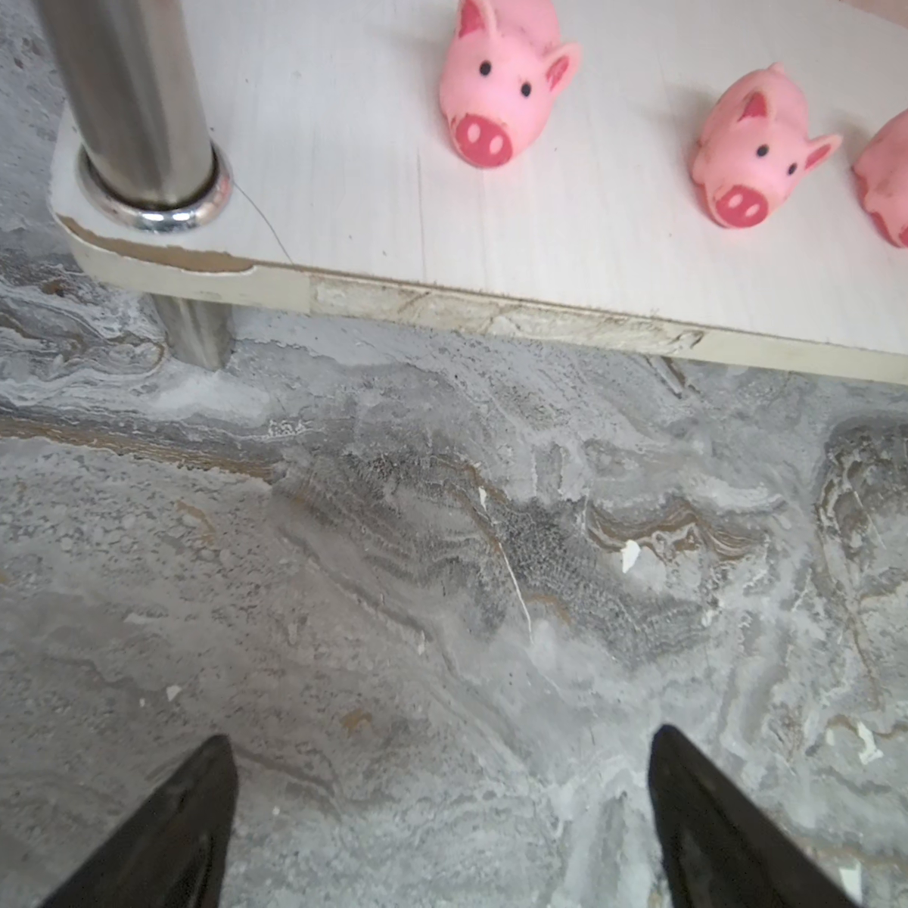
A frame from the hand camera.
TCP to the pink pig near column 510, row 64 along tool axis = 9.1 centimeters
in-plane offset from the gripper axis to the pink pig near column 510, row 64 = right 1.6 centimeters, up 11.4 centimeters
